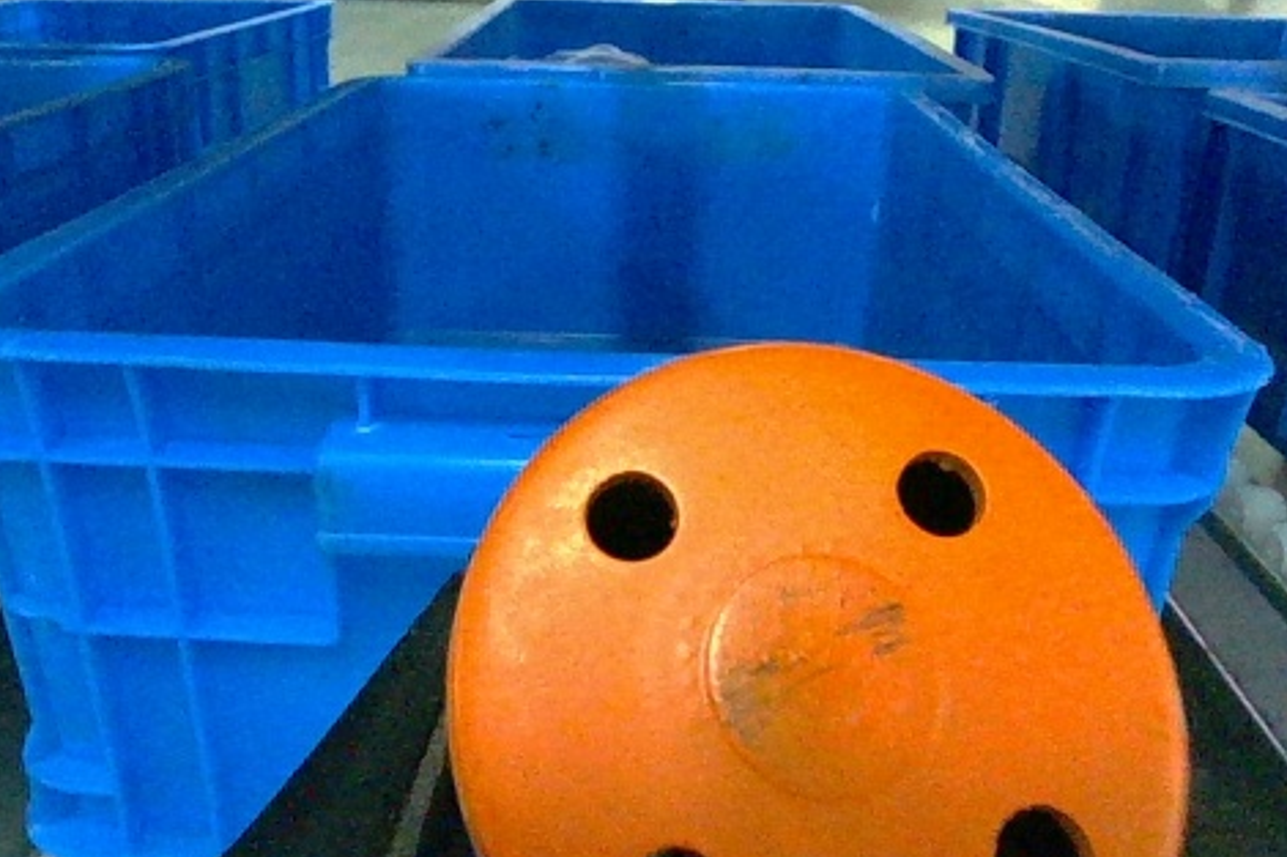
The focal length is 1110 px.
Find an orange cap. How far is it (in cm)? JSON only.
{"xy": [809, 688], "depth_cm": 6.2}
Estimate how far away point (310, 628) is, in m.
0.267
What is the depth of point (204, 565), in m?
0.263
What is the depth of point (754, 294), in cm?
65.8
